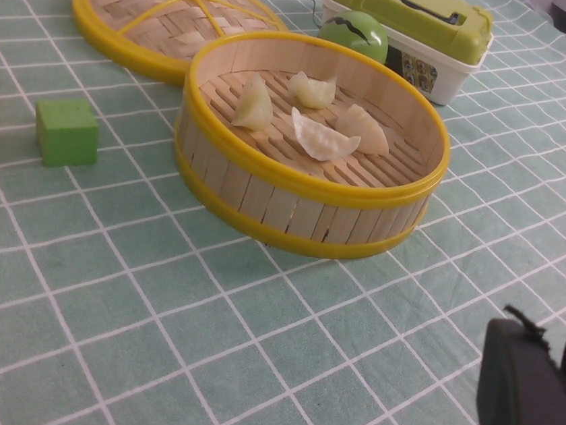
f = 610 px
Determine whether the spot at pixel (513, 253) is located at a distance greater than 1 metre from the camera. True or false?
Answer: False
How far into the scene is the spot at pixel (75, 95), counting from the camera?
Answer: The spot at pixel (75, 95) sits about 0.538 metres away.
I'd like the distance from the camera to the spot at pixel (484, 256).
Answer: 0.534 metres.
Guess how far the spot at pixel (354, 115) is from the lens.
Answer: I'd say 0.554 metres.
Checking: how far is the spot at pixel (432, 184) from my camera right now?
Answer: The depth is 0.476 metres.
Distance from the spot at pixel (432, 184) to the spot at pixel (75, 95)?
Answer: 0.314 metres
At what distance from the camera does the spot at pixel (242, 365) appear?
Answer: Depth: 0.379 metres.
